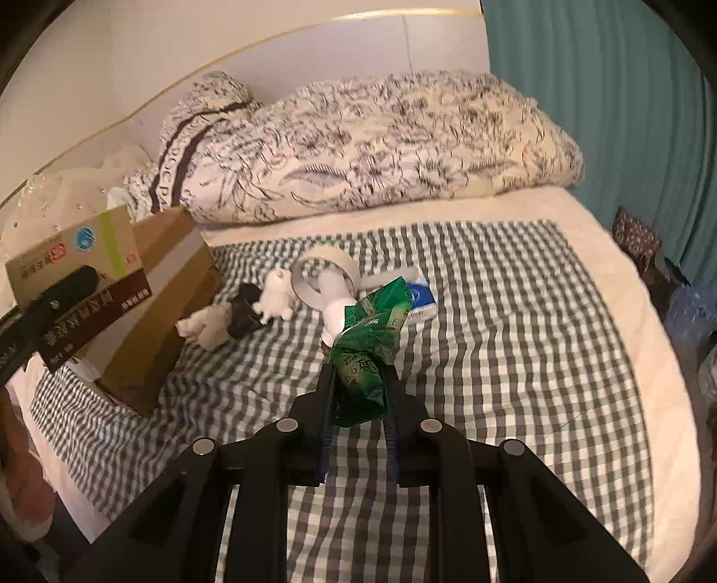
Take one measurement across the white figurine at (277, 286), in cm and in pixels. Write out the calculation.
Real size ~ 6.9 cm
Endpoints: (271, 318), (281, 268)
Size in the image = sqrt((281 - 271)**2 + (318 - 268)**2) = 51 px
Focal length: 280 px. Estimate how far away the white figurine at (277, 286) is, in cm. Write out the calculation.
Distance from the camera = focal length * real size / size in the image = 280 * 6.9 / 51 = 37.9 cm
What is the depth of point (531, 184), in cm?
48.8
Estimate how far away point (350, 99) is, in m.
0.585
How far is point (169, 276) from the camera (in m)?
0.311
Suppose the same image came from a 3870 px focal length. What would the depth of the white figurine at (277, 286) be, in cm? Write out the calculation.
Distance from the camera = focal length * real size / size in the image = 3870 * 6.9 / 51 = 523.6 cm
